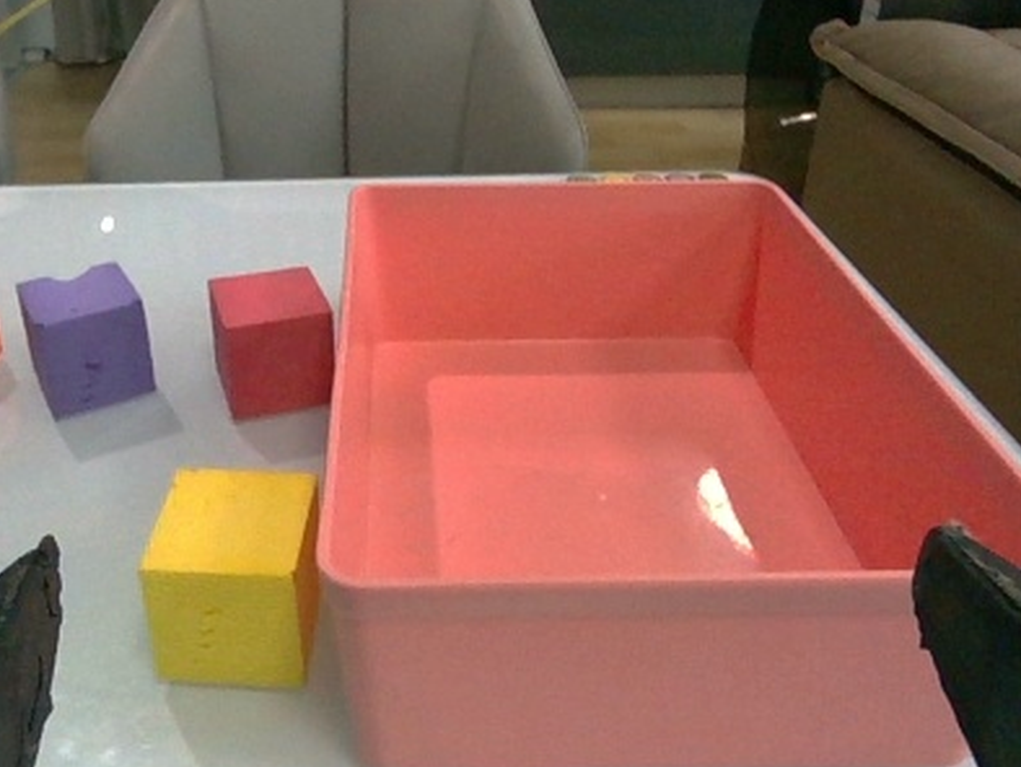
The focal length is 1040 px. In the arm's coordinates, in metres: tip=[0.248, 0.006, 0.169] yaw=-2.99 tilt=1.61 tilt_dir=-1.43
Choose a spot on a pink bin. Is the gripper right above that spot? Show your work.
Pink bin: at (672, 693)
Where the gripper would land: below the image
Offset right in the image ≈ 0.090 m
Offset up in the image ≈ 0.171 m
Image right, in the arm's axes = (cos(yaw), sin(yaw)) = (cos(-2.99), sin(-2.99)) = (-0.989, -0.151)
Image up, in the arm's axes = (-sin(yaw), cos(yaw)) = (0.151, -0.989)
Move = offset right × image right + offset up × image up = 0.090 × (-0.989, -0.151) + 0.171 × (0.151, -0.989) = (-0.063, -0.183) m
New position = tip + move = (0.248, 0.006) + (-0.063, -0.183) = (0.185, -0.177) m
Distance to move = √((-0.063)² + (-0.183)²) = 0.194 m
Lined up (within 0.02 m)? 0.194 ≥ 0.02, so no
